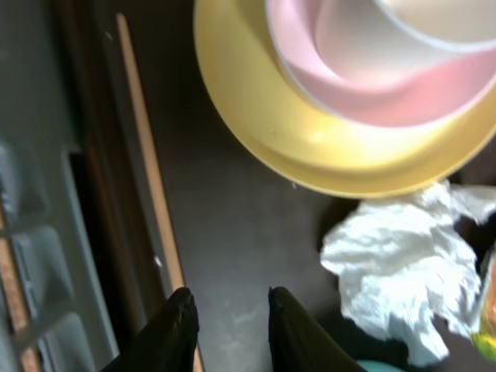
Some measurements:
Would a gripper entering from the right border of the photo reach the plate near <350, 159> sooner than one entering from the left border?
yes

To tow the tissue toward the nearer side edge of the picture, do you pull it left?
no

